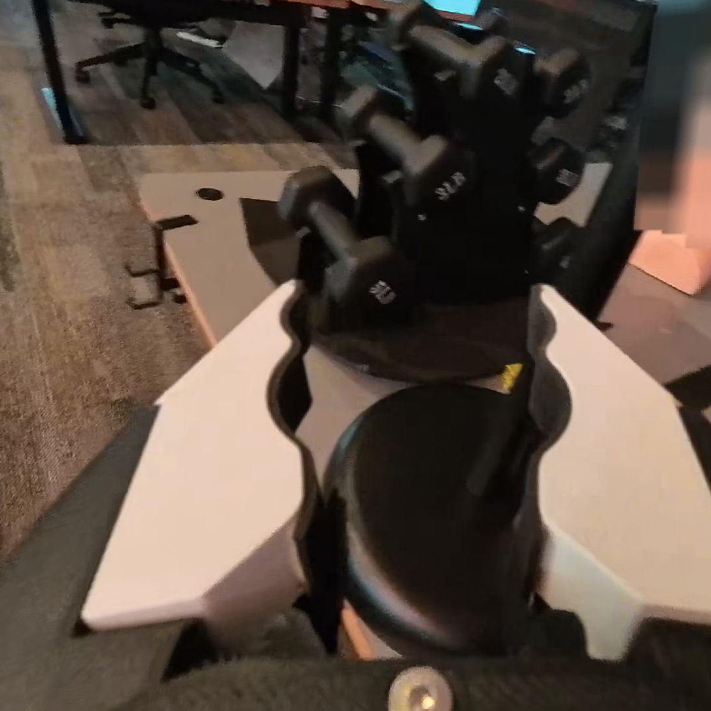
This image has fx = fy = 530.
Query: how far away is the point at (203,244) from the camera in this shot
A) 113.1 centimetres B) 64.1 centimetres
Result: B
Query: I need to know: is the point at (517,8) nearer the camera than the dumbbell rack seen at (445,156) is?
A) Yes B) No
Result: B
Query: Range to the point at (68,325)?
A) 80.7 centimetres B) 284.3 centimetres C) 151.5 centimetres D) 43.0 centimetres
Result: C
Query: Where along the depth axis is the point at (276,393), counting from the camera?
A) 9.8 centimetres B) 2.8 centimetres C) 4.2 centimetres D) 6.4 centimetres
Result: A
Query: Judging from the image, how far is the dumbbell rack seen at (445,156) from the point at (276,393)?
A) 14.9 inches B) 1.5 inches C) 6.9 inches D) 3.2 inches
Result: A
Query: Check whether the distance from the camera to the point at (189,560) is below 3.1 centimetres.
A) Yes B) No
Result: B
